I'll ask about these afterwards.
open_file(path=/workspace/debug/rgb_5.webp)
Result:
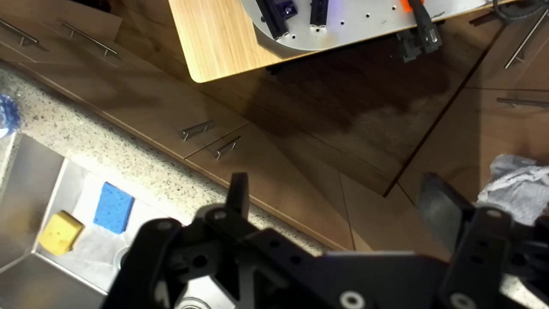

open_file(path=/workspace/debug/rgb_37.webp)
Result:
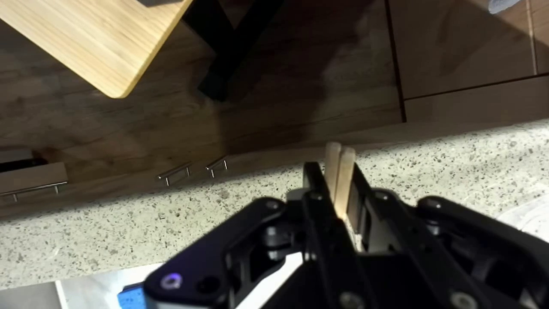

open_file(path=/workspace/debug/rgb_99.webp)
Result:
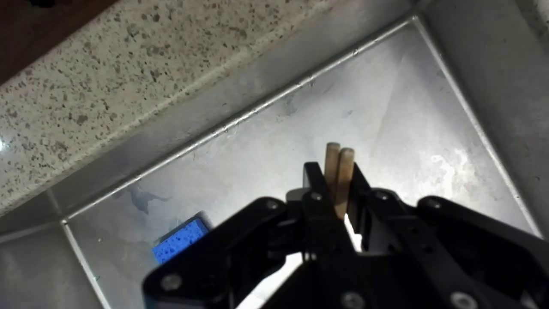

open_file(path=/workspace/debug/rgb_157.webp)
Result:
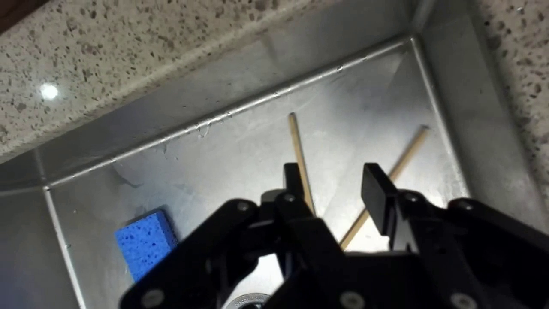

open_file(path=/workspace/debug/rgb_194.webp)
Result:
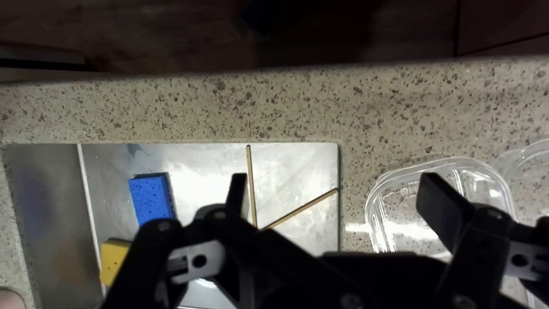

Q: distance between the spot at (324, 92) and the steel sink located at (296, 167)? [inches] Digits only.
8.3
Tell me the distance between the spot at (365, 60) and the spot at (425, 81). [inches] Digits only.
32.6
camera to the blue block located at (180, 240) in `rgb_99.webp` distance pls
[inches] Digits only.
15.4
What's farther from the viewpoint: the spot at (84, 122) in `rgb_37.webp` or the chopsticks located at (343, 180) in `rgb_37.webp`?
spot at (84, 122) in `rgb_37.webp`
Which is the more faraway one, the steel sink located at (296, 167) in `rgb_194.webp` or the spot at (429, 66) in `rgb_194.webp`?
steel sink located at (296, 167) in `rgb_194.webp`
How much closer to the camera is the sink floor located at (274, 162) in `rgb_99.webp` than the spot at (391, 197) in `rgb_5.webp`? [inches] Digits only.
32.8
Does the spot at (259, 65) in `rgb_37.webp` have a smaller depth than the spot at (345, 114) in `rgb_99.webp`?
No.
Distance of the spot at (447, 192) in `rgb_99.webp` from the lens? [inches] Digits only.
13.5
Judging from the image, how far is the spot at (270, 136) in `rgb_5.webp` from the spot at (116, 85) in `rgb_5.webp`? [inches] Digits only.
22.5
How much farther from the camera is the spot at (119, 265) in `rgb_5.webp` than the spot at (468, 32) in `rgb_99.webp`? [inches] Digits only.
20.3
